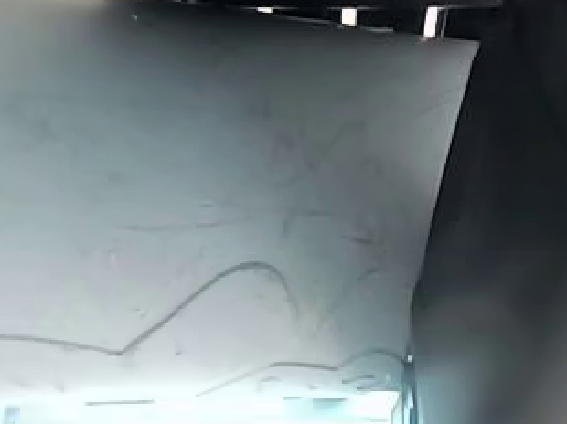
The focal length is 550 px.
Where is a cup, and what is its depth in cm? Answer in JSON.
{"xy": [169, 225], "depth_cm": 7.6}
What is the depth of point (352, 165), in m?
0.081
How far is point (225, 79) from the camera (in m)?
0.082
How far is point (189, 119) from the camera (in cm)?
7.9
